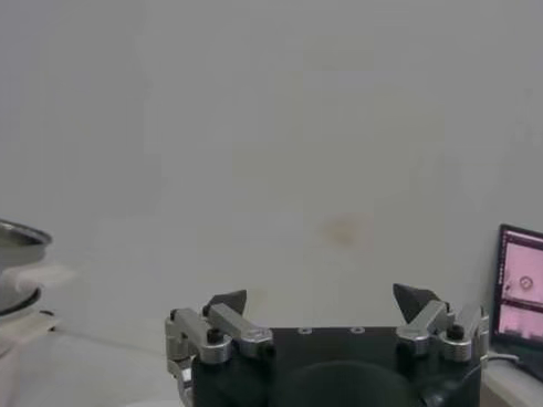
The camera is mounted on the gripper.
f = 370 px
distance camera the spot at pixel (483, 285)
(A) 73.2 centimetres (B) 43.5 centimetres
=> (A)
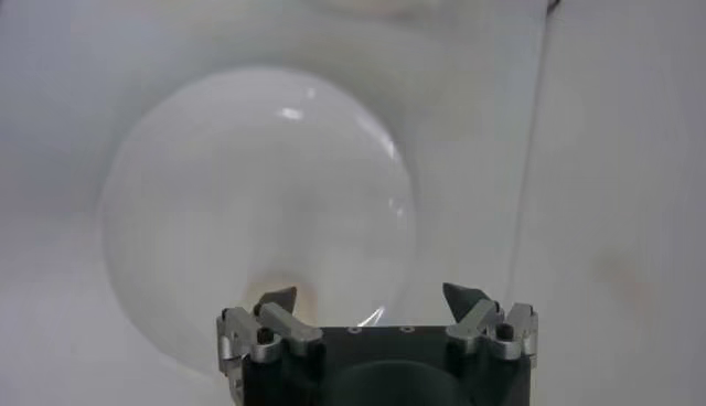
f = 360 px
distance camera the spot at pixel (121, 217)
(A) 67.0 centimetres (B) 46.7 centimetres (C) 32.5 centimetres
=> (C)
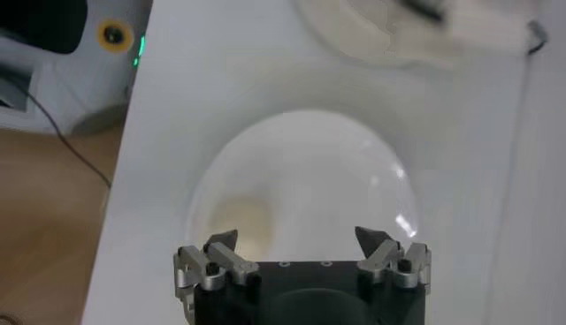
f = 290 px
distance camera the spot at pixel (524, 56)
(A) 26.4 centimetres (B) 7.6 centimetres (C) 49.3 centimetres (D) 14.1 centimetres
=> (C)
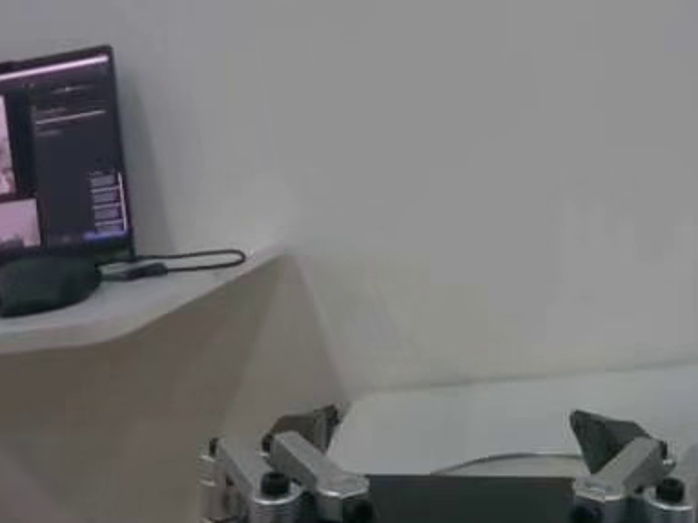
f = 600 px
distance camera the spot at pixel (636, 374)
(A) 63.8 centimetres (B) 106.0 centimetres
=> (A)
